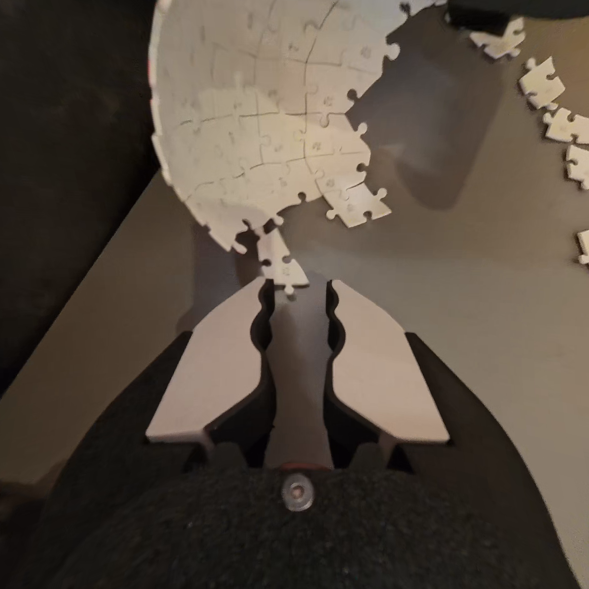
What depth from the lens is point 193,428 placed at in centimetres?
6.3

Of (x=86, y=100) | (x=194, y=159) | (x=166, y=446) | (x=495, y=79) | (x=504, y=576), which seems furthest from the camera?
(x=495, y=79)

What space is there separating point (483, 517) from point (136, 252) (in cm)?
19.7

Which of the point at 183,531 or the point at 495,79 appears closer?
the point at 183,531

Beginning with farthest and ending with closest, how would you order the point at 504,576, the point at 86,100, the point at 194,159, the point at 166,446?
the point at 86,100 > the point at 194,159 > the point at 166,446 > the point at 504,576

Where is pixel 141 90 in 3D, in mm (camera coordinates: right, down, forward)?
(-92, -124, 173)

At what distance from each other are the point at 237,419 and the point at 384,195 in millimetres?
165

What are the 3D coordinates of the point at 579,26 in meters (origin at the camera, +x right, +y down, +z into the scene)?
(0.213, -0.199, 0.204)

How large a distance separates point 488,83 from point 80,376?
0.331 meters

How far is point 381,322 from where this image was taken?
0.096m

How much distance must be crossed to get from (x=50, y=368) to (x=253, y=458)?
13.0 cm

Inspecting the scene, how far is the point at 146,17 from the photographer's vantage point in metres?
0.163

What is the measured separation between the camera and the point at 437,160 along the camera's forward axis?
184 millimetres

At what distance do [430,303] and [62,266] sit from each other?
21.9cm

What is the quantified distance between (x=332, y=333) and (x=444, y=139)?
0.171 m

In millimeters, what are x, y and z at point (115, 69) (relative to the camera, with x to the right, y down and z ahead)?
(-99, -125, 158)

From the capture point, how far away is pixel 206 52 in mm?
109

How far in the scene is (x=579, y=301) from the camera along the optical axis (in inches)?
6.33

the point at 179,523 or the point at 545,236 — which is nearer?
the point at 179,523

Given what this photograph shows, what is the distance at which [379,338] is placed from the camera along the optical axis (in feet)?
0.293

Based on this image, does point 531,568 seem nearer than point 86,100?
Yes

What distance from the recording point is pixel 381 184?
182 millimetres

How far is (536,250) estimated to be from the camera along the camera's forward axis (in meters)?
0.169
